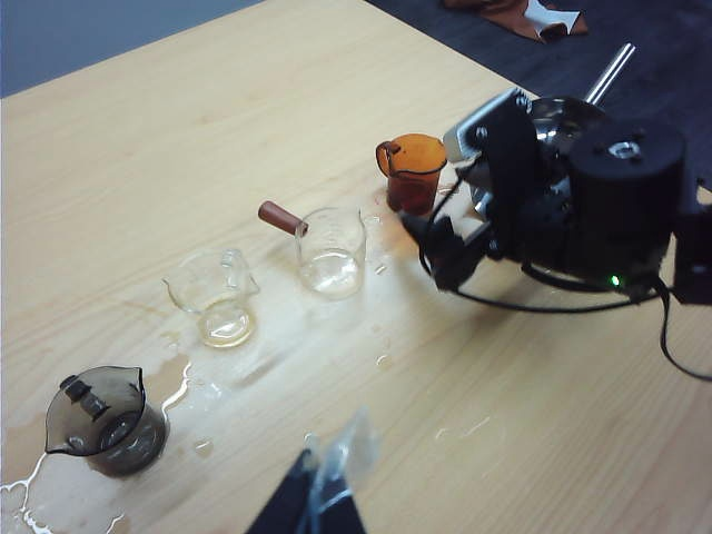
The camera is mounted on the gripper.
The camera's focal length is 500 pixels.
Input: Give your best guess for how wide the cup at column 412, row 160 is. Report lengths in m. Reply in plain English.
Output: The cup at column 412, row 160 is approximately 0.050 m in width.
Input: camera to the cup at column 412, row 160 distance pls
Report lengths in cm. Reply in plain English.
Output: The cup at column 412, row 160 is at a depth of 47.9 cm.
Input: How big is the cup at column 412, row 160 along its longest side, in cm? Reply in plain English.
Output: Measured end to end, the cup at column 412, row 160 is approximately 7.9 cm.
